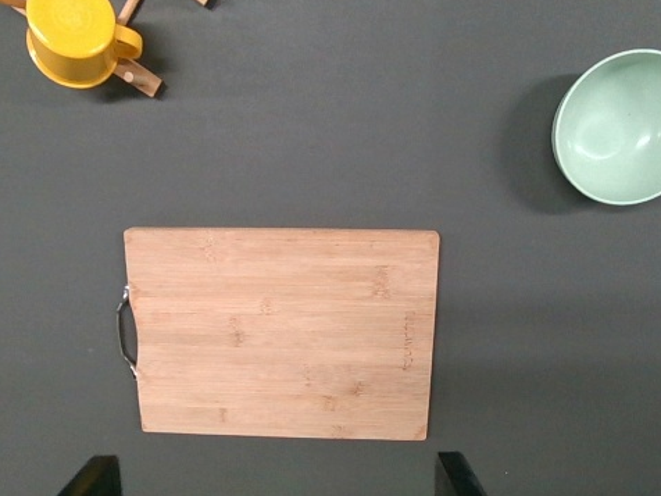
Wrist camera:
depth at the cutting board seen at (282, 332) (cm):
58.0
distance pixel (625, 461) to the cutting board seen at (282, 332) (cm):
42.4
depth at pixel (327, 182) (cm):
56.3
pixel (189, 343) depth from viewpoint (cm):
58.5
measured depth of pixel (24, 196) (cm):
57.2
